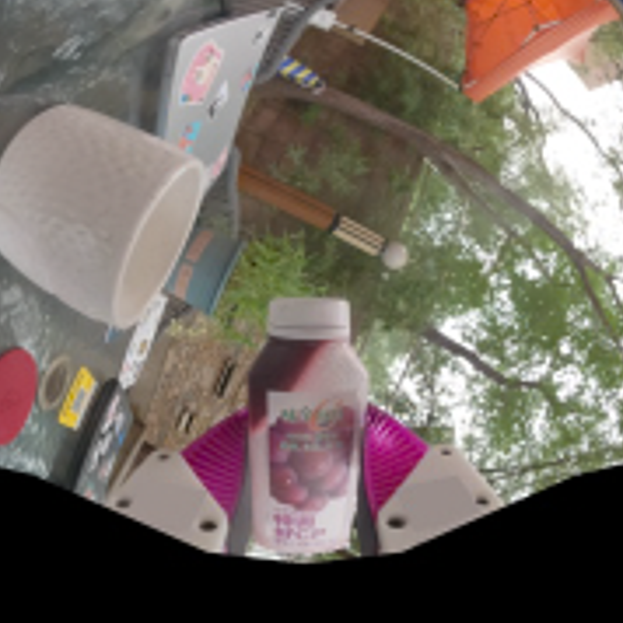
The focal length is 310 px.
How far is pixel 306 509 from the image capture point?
11.1cm

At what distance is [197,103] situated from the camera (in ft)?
0.77

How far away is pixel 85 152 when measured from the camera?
88 mm

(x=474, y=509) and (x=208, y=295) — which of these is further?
(x=208, y=295)

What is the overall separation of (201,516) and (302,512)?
0.203 ft

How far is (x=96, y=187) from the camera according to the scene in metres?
0.09

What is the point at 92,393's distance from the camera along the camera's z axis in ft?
1.17

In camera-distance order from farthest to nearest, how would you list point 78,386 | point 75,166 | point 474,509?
point 78,386
point 75,166
point 474,509

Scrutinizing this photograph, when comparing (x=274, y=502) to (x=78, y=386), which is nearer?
(x=274, y=502)

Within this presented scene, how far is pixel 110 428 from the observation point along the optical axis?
40.0 centimetres

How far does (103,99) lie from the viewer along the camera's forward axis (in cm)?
12.9

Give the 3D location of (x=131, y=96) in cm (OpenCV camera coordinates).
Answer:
(-13.8, -16.0, 15.6)

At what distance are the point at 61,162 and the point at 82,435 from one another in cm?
42.2

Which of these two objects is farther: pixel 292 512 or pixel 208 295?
pixel 208 295

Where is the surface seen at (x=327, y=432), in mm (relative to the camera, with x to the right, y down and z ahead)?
(6, 46, 111)

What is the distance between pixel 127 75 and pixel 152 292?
16.1 cm

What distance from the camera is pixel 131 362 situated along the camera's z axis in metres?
0.52

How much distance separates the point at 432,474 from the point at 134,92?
0.948ft

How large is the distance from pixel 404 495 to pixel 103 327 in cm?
40.1

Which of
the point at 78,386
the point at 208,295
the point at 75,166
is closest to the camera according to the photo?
the point at 75,166

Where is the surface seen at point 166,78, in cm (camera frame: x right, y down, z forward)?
(-11.6, -18.2, 16.8)

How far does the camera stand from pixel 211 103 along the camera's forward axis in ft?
0.86

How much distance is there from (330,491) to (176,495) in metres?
0.07
